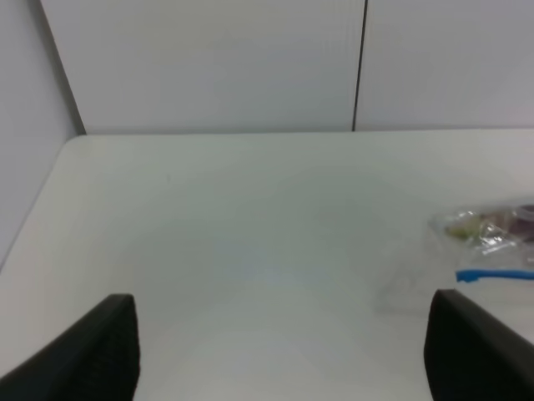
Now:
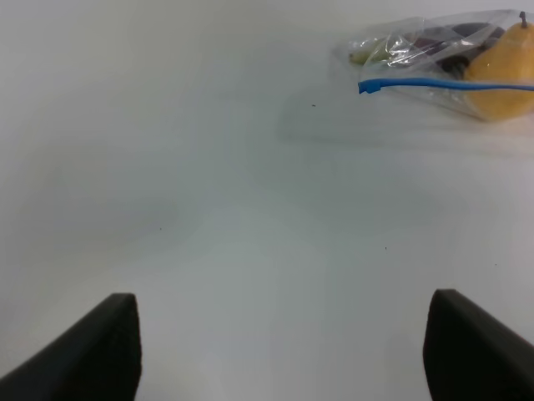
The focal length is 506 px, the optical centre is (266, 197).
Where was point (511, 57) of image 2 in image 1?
out of view
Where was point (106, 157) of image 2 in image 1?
[230, 328]
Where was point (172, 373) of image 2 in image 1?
out of view
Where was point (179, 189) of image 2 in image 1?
[294, 363]
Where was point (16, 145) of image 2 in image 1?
[156, 316]
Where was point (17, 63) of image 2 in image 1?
[157, 236]
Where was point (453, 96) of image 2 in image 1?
out of view
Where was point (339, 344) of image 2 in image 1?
out of view
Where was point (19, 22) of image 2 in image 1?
[159, 197]
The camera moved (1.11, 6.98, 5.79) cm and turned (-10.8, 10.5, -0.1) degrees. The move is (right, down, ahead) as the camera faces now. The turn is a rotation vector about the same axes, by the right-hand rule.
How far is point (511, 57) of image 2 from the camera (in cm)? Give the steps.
Match in image 1: out of view, so can't triangulate
Depth ≈ 47.5 cm
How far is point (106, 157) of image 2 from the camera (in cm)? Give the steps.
Match in image 1: (230, 328)
Lens distortion: small
With the camera's turn undone = (230, 328) rotated by (10.8, -10.5, 0.1) degrees = (137, 232)
Disparity in y = 232 − 157 = 75 px
Pixels from centre = 232 − 197 = 35 px
Depth = (focal length × move down − pixels from centre × move ahead) ÷ disparity = (506 × 6.98 − 35 × 5.79) ÷ 75 = (3531.88 − 202.65) ÷ 75 = 3329.23 ÷ 75 = 44.4 cm
